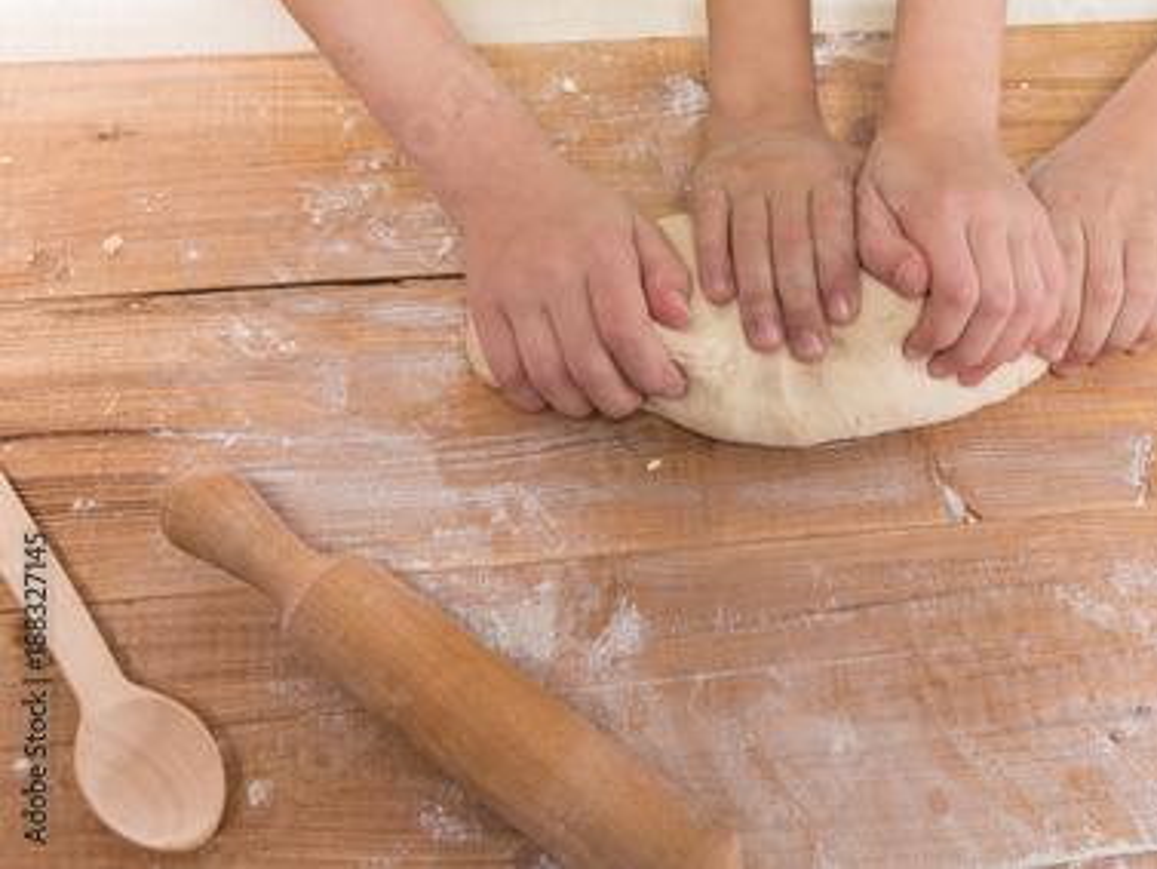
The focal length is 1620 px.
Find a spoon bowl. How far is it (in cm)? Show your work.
Position in the image: (151, 772)
Opposite edges: (102, 707), (204, 839)
Apparent size = sqrt((204 - 102)**2 + (839 - 707)**2) = 167 px
Physical size ~ 8.0 cm
Depth = focal length * physical size / apparent size = 1620 * 8.0 / 167 = 77.6 cm
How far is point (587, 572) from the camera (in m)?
0.856
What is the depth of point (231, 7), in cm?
100.3
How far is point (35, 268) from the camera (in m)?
0.911
